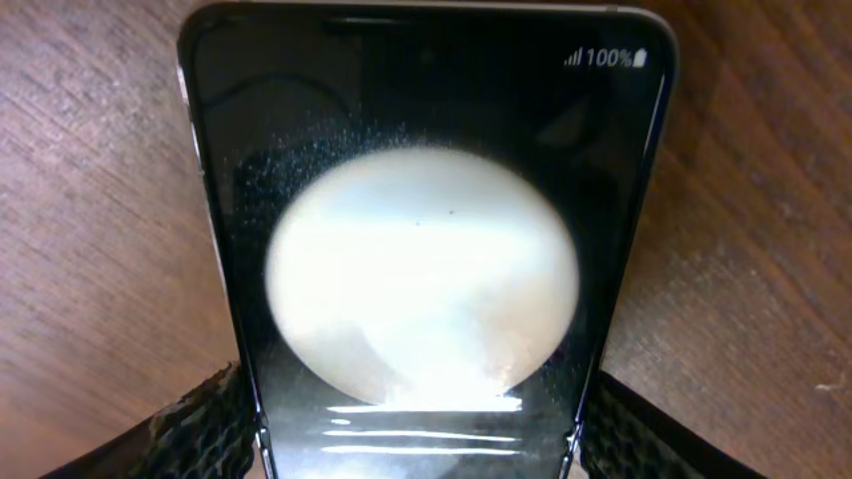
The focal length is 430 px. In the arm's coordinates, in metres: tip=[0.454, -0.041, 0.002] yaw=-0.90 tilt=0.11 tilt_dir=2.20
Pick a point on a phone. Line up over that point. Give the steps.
Phone: at (427, 133)
Going straight down, the gripper lands at: (422, 393)
Error right in the picture: about 0.001 m
Error up in the picture: about 0.058 m
Picture right, in the arm's axes = (cos(yaw), sin(yaw)) = (cos(-0.90), sin(-0.90)) = (0.622, -0.783)
Picture up, in the arm's axes = (-sin(yaw), cos(yaw)) = (0.783, 0.622)
Move = error right * picture right + error up * picture up = 0.001 * (0.622, -0.783) + 0.058 * (0.783, 0.622) = (0.046, 0.035) m
New position = tip + move = (0.454, -0.041) + (0.046, 0.035) = (0.500, -0.006) m
Distance to move = sqrt(0.046^2 + 0.035^2) = 0.058 m
Lined up to begin with (within 0.02 m)? 0.058 >= 0.02, so no
